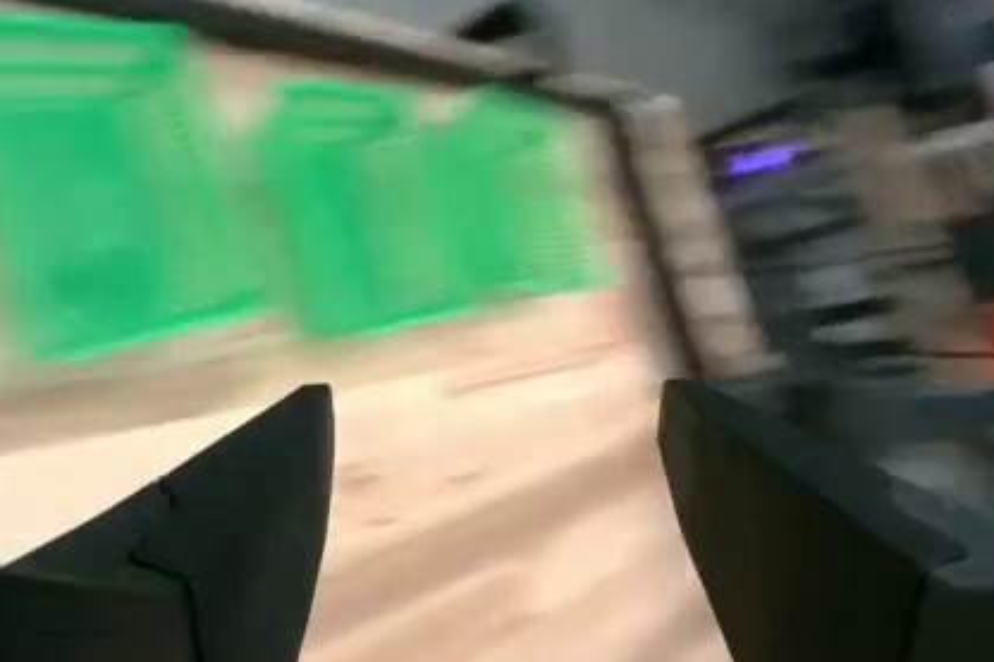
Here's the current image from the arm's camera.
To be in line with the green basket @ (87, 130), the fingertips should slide 7 inches to the left.
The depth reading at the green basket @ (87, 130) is 16 inches.
